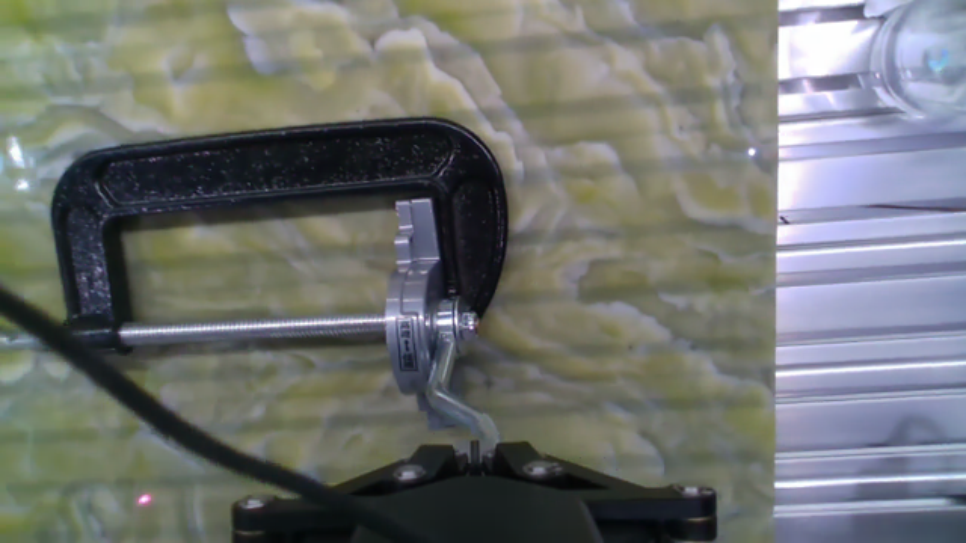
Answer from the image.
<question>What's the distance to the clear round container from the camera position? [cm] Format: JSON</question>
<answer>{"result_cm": 39.0}</answer>
